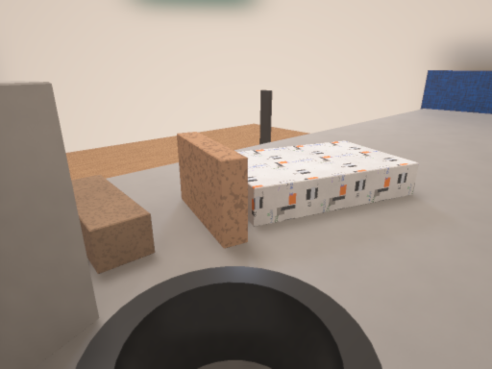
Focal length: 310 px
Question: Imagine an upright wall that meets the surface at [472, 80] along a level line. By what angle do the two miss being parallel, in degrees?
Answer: 0 degrees

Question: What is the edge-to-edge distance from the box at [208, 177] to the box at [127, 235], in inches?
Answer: 2.0 inches

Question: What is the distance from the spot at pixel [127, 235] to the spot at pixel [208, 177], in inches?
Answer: 3.1 inches

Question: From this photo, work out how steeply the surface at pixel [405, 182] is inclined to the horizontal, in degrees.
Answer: 90 degrees

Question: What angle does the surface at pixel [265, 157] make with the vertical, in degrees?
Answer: 90 degrees

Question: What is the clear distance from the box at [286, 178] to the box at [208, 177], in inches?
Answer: 0.7 inches

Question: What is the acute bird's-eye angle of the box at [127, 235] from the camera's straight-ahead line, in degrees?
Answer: 40 degrees

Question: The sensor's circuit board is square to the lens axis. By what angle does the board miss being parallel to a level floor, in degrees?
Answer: 70 degrees

